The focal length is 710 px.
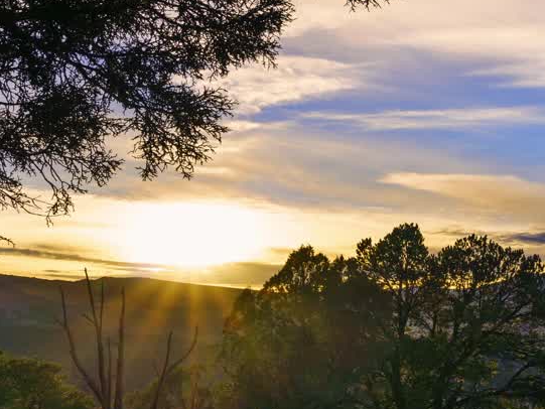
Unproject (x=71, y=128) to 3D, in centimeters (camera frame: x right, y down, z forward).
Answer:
(-301, -119, 1178)

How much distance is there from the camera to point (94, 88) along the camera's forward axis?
448 inches

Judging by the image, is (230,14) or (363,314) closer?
(230,14)

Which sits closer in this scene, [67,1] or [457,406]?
[67,1]

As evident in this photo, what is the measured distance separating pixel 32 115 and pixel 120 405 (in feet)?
19.5

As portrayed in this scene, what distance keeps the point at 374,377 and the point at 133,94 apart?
25.6 metres

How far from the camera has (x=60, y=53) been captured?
33.9 feet

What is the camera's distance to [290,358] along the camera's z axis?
3286cm

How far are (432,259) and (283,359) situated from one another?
361 inches

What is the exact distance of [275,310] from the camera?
33628mm

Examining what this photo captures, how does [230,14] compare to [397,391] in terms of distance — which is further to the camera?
[397,391]

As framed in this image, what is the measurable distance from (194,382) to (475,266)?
31766 millimetres

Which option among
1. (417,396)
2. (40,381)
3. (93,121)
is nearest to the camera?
(93,121)

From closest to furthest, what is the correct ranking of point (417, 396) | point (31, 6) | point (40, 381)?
point (31, 6), point (417, 396), point (40, 381)

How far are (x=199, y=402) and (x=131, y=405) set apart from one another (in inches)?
1799

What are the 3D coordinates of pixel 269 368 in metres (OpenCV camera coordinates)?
(0.01, 7.42, 32.94)

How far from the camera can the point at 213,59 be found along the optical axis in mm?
11819

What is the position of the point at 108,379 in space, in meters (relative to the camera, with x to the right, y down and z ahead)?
(-1.38, 1.53, 6.66)

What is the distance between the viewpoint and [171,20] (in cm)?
1157

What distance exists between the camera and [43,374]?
2113 inches

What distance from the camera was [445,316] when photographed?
35683 mm

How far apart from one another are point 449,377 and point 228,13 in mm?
27313

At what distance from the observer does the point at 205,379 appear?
44.5m
